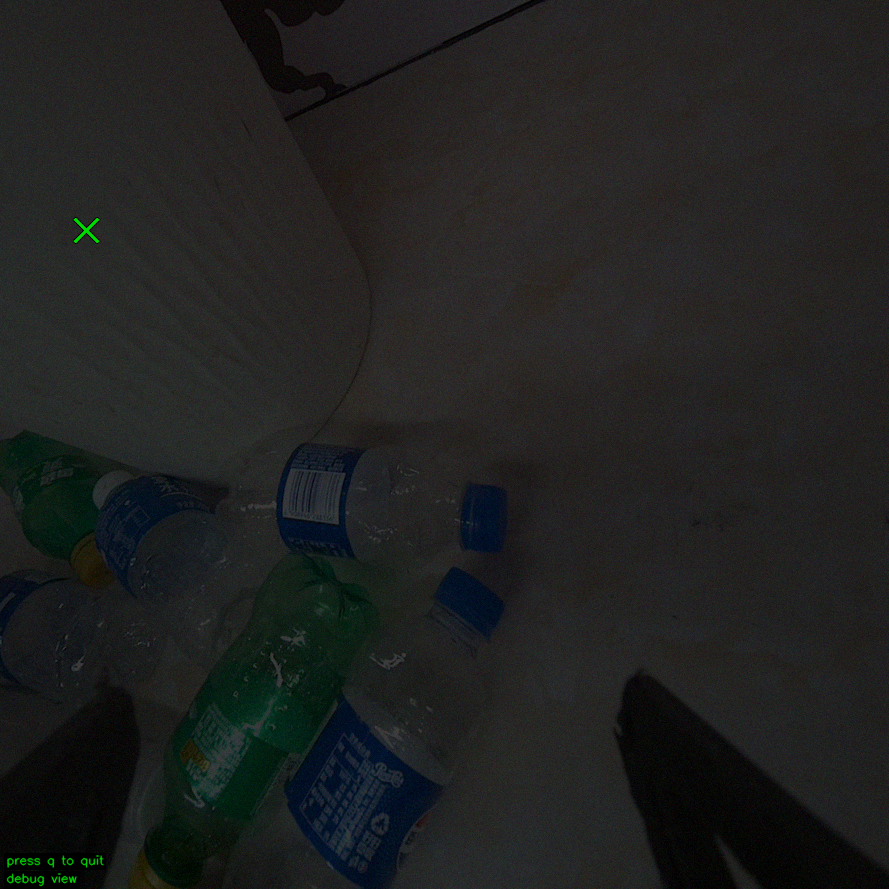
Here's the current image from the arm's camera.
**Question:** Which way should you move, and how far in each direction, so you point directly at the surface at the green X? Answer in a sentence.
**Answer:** To point right at the surface at the green X, I need to shift 102 millimeters left and 64 millimeters up.

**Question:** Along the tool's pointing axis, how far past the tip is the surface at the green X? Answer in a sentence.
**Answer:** The forward distance from the fingertips along the tool axis to the surface at the green X is 131 millimeters.

